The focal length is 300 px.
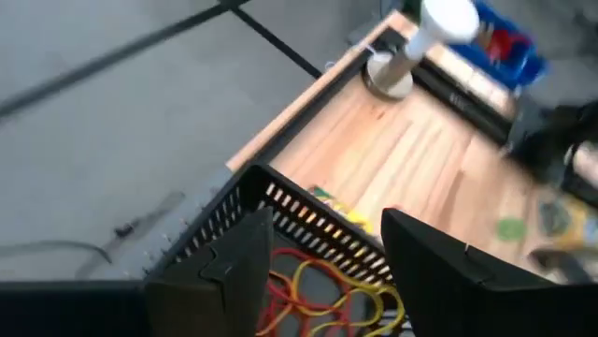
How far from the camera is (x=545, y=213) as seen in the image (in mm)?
534

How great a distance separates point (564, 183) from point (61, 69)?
178.9cm

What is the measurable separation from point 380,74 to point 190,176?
96.4cm

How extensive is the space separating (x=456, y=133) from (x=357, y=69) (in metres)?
0.223

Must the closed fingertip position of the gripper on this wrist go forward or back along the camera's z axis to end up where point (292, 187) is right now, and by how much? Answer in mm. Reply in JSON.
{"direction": "forward", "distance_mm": 88}

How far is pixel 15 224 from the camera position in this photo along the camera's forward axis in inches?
39.65

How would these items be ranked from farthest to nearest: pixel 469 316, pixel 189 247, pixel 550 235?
pixel 550 235 > pixel 189 247 > pixel 469 316

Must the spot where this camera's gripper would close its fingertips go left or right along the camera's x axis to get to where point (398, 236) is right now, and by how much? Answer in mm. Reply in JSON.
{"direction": "right", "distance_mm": 19}

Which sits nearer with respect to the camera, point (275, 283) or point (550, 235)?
point (275, 283)

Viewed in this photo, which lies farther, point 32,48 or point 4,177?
point 32,48

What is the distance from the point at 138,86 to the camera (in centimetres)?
139.2

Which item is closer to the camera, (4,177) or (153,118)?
(4,177)

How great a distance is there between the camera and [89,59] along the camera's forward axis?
1.380 metres

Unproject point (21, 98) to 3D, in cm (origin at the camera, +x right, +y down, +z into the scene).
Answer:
(-113.0, -29.2, 121.1)

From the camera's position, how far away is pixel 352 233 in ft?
0.651

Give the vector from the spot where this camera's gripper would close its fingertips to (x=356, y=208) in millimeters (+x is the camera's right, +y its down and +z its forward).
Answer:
(68, 33, 319)

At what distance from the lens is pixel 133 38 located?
4.929 ft

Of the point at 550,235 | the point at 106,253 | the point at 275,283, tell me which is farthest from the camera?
the point at 106,253

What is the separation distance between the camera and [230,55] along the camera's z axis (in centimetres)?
164.0

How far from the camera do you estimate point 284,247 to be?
0.752 ft

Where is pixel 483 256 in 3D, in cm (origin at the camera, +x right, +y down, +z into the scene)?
(4.1, 1.9, 6.8)

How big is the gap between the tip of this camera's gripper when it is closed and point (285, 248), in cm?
12.7

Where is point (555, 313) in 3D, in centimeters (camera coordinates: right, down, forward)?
(3.6, 2.0, 4.2)

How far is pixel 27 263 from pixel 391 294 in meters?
1.231

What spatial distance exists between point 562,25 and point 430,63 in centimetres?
333.4

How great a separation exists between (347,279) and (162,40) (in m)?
1.699

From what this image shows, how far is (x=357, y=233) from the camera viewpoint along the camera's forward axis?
0.197 meters
